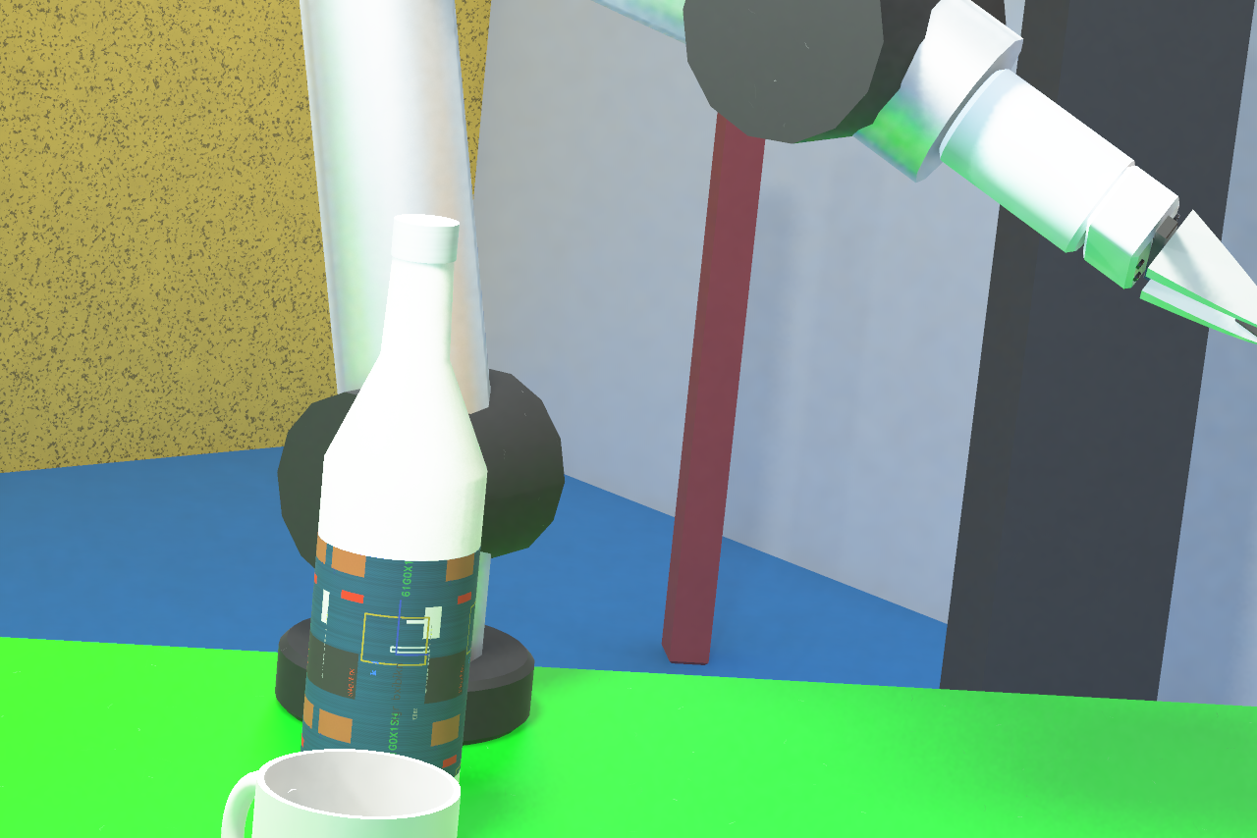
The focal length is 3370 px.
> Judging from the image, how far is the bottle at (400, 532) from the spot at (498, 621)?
It comes to 2.75 m.
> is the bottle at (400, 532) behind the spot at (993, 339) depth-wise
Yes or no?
No.
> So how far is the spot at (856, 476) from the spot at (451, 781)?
Looks like 3.20 m.
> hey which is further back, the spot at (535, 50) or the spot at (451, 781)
The spot at (535, 50) is more distant.
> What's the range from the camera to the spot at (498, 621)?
The camera is 4.28 m from the spot at (498, 621).
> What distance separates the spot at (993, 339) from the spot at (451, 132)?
It's about 1.94 m.
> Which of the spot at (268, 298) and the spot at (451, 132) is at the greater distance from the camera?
The spot at (268, 298) is the farther one.
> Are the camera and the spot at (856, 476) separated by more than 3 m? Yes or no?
Yes.
